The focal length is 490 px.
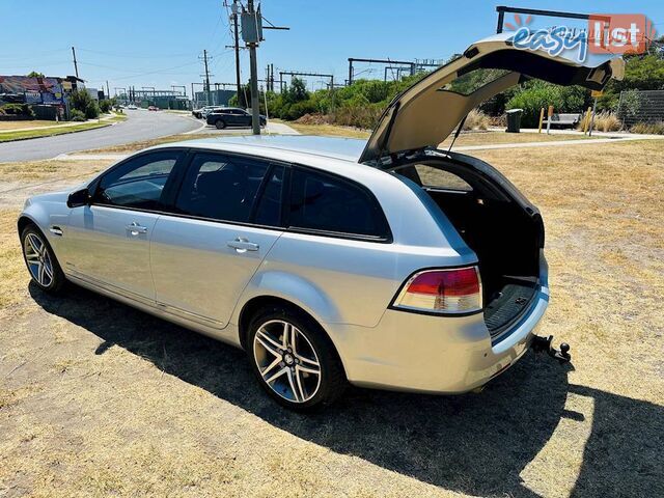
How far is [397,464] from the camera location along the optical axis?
2.55m

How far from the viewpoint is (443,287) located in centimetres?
233

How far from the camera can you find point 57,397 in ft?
10.1

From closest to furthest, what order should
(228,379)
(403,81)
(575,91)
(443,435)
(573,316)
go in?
(443,435) → (228,379) → (573,316) → (575,91) → (403,81)

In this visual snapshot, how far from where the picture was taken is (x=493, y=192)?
356 cm

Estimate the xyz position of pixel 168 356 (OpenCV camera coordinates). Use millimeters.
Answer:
(-1196, 786, 3574)

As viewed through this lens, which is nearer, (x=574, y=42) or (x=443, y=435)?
(x=574, y=42)

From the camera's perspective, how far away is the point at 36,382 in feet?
10.6

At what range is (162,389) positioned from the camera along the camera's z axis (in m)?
3.18

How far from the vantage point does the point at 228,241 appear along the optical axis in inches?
115

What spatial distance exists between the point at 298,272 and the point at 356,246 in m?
0.37

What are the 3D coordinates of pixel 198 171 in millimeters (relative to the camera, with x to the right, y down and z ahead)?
(-906, -525, 3318)

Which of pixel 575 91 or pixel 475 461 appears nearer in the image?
pixel 475 461

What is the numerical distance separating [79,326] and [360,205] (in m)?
2.78

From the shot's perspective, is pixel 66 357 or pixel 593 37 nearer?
pixel 593 37

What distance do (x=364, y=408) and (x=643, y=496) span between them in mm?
1466

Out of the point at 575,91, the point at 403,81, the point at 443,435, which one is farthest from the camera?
the point at 403,81

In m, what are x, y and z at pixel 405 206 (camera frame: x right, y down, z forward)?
(0.37, -0.21, 2.47)

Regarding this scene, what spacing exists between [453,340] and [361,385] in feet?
1.99

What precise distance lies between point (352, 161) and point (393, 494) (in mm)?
1740

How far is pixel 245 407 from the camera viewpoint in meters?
3.01

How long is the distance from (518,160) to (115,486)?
13.7 metres

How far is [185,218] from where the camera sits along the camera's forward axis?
3.21m
